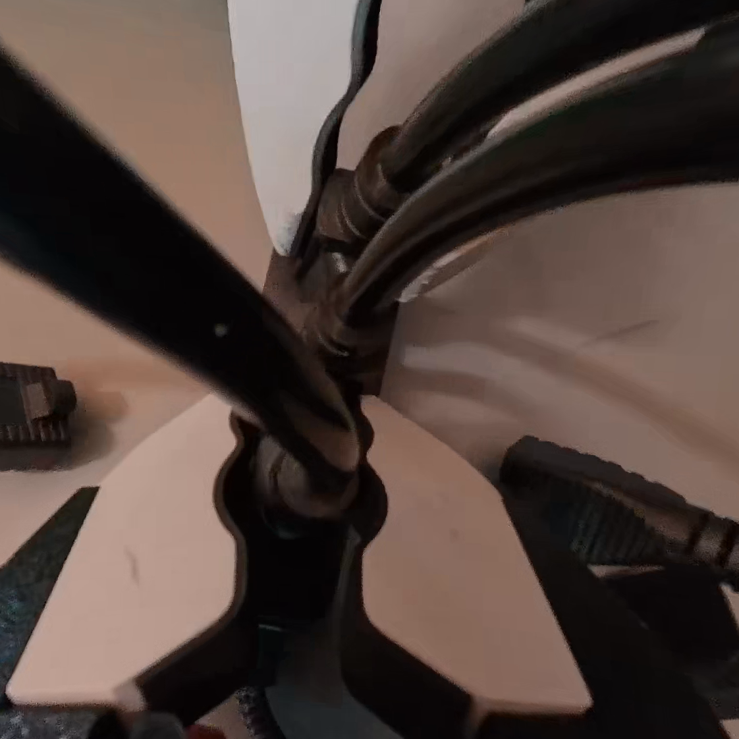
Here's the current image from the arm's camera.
(1) How far is the spot at (160, 84) from where the picture was taken? (in cm) Tell me briefly.
Solution: 20.5 cm from the camera.
(2) How far is the white curved panel at (298, 19) from where the picture was taken? (in cm) Tell me briefly.
Solution: 9.5 cm from the camera.
(3) How far is the spot at (676, 601) from where the picture was taken? (in cm) Tell me briefly.
Solution: 14.6 cm from the camera.
(4) How far is the spot at (344, 367) from where the picture was taken? (in cm) Tell me briefly.
Solution: 12.1 cm from the camera.
(5) How far is the spot at (19, 434) from where the picture was taken? (in cm) Tell me briefly.
Solution: 13.2 cm from the camera.
(6) How far is the spot at (531, 174) from where the picture was taken? (in cm) Tell me briefly.
Solution: 5.5 cm from the camera.
(7) If I'm looking through this camera, how far away is the spot at (213, 592)? (in cm) Tell me briefly.
Solution: That's 6.9 cm.
